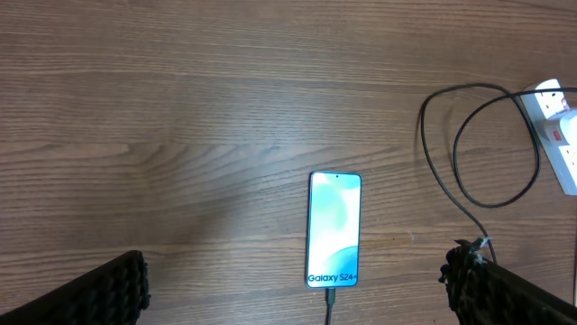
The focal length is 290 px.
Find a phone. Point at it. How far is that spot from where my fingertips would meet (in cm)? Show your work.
Where the fingertips would meet: pixel (286, 266), depth: about 9.5 cm
Phone: pixel (335, 185), depth: about 40.7 cm
Ahead = object depth - fingertip depth = 40.7 - 9.5 = 31.2 cm
Right of the fingertips: about 6.5 cm
Down from the fingertips: about -0.3 cm
Straight-line distance = sqrt(ahead^2 + right^2 + down^2) = sqrt(31.2^2 + 6.5^2 + (-0.3)^2) = 31.9 cm
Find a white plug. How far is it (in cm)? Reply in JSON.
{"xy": [552, 116], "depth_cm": 47.4}
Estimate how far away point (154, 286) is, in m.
0.355
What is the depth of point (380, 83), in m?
0.440
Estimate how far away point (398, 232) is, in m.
0.437
